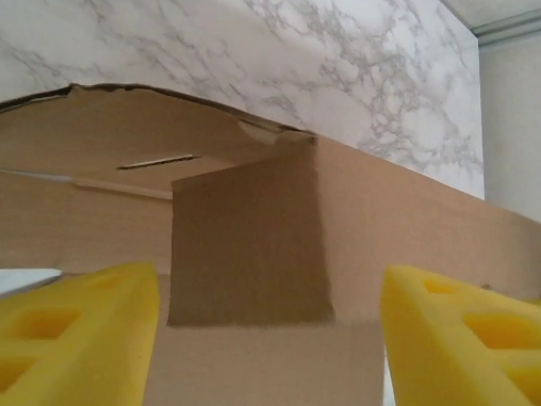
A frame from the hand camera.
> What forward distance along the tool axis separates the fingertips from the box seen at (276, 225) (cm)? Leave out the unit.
1.7
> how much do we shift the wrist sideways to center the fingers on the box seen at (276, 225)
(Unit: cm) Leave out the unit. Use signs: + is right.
0.1
